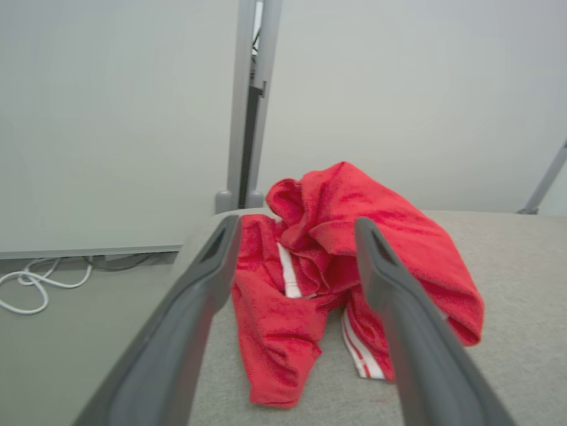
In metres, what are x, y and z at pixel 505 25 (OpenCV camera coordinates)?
(0.538, -0.458, 0.643)

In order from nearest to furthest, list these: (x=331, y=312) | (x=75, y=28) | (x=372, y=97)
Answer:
(x=331, y=312) → (x=75, y=28) → (x=372, y=97)

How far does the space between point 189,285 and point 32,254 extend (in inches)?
32.39

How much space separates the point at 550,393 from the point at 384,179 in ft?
2.157

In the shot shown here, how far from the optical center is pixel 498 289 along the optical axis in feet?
1.029

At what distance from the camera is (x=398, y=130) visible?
739 millimetres

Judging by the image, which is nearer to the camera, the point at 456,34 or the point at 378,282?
the point at 378,282

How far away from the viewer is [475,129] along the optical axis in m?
0.795

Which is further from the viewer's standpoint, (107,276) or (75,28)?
(107,276)

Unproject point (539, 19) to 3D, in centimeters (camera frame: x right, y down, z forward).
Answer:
(64.6, -48.9, 65.3)

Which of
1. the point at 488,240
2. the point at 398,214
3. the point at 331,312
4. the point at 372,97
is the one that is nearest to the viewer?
the point at 398,214

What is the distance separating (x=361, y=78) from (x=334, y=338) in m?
0.591

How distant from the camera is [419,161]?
0.809 m

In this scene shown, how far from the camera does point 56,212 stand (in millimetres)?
644

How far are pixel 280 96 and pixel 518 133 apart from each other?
2.535 ft

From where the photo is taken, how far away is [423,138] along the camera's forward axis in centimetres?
77.2

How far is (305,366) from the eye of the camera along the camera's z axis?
19.7 cm

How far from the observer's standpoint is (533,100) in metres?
0.784

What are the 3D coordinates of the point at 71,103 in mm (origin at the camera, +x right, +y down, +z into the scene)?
(-394, -202, 545)

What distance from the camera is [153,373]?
56mm

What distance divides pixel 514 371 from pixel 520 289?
0.140 metres

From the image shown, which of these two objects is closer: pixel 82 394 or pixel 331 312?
pixel 331 312

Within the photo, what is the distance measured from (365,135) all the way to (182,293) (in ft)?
2.375
